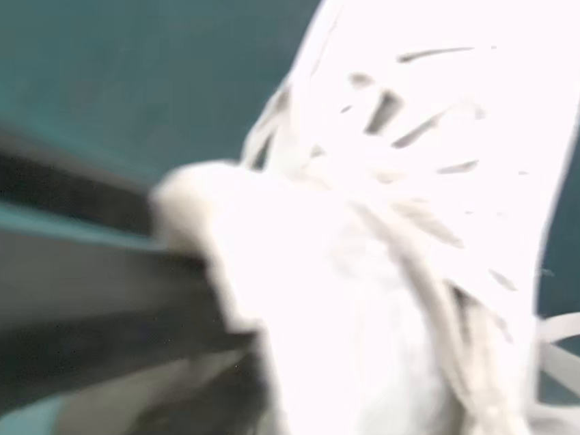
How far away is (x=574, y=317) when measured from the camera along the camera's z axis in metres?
0.157

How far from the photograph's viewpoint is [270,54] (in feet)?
0.685

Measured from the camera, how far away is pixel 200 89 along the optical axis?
0.213m

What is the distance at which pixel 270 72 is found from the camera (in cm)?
20.7

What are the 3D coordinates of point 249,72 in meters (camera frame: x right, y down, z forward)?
(-0.016, -0.056, 0.209)

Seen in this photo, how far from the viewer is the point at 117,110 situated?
221mm

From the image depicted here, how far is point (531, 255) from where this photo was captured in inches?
3.47

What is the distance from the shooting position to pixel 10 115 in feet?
0.770

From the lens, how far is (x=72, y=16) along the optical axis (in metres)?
0.238

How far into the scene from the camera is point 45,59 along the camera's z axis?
0.776 feet
